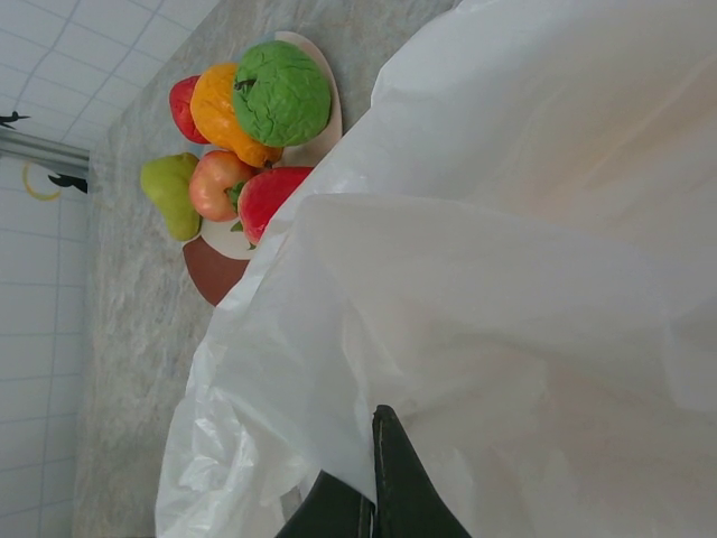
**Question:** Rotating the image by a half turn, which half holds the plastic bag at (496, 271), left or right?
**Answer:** left

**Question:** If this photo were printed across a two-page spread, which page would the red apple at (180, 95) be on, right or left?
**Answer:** left

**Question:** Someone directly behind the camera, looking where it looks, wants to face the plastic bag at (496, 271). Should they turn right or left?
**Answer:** right

